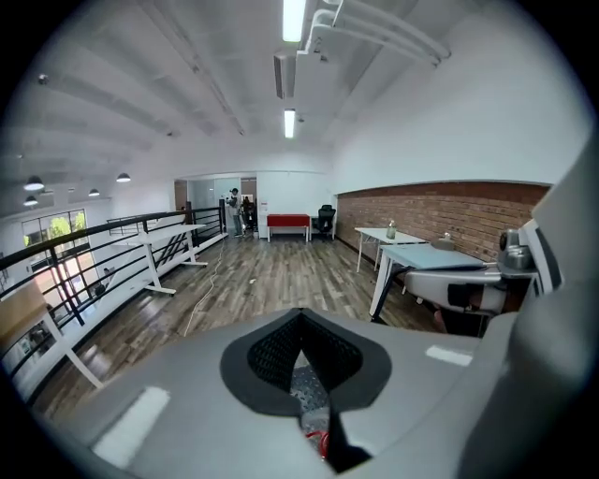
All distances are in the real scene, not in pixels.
[INFO] pixel x=298, y=137 to pixel x=291, y=142 dist: 1.0 ft
[INFO] pixel x=184, y=310 distance to camera: 3.9 ft
[INFO] pixel x=364, y=211 depth value: 9.0 ft
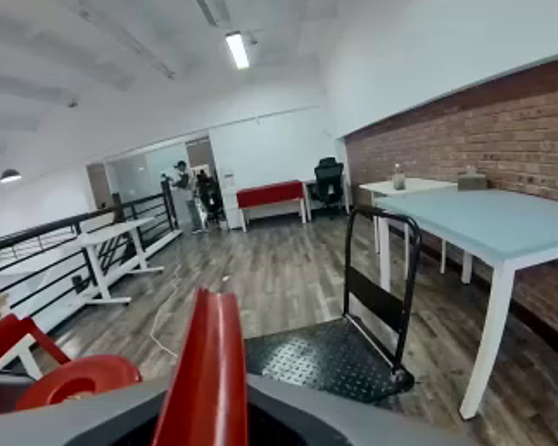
[INFO] pixel x=279, y=270 to pixel x=114, y=38 dist: 12.2 ft
[INFO] pixel x=415, y=258 distance to camera: 2.8 ft
[INFO] pixel x=166, y=63 depth value: 13.9 ft
